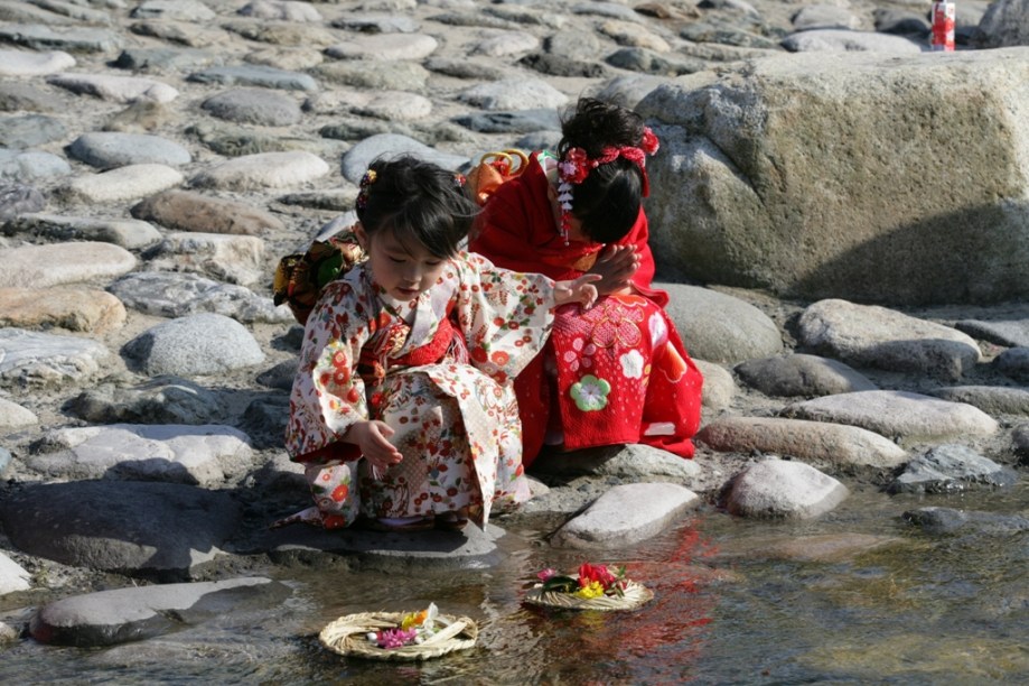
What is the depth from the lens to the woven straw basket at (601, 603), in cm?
648.4
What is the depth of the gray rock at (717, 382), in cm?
989.8
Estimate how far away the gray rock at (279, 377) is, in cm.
961.7
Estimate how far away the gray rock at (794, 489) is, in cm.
812.5
